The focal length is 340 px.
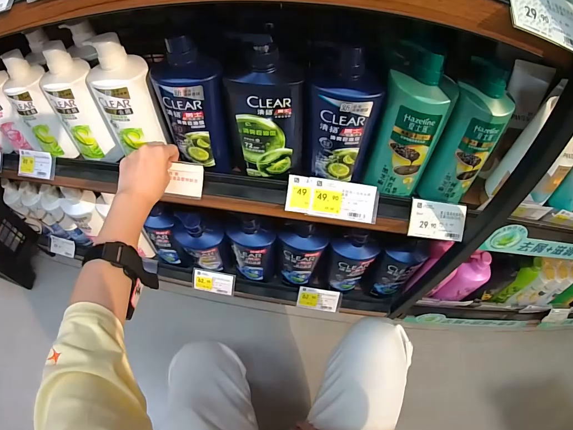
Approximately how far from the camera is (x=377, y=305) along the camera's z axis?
748 millimetres

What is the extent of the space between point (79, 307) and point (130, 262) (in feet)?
0.252

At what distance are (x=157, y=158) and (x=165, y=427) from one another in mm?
451

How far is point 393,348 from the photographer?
50.8cm

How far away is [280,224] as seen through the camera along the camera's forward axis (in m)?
0.602

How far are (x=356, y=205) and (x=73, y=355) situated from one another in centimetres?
37.9

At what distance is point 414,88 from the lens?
1.078ft

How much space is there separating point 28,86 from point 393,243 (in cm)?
65.9

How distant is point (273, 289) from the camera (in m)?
0.773

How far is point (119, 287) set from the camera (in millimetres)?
291

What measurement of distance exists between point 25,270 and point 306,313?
817 millimetres

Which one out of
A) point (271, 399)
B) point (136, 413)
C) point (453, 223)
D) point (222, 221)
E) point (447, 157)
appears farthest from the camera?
point (271, 399)

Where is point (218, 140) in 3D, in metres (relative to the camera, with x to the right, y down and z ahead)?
(-0.090, -0.100, 0.446)

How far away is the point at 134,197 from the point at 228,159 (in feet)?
0.561

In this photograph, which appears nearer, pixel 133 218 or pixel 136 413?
pixel 136 413

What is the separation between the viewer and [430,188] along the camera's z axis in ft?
1.538

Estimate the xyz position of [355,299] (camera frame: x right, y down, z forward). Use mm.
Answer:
(161, 189, 747)

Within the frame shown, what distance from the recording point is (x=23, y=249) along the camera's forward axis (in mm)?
789

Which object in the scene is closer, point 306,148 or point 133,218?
point 133,218

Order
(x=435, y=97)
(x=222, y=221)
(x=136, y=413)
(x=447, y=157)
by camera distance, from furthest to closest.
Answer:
1. (x=222, y=221)
2. (x=447, y=157)
3. (x=435, y=97)
4. (x=136, y=413)

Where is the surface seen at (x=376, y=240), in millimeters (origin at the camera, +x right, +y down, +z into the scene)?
(167, 48, 613)

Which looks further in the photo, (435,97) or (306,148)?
(306,148)

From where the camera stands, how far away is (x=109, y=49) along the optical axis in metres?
0.337
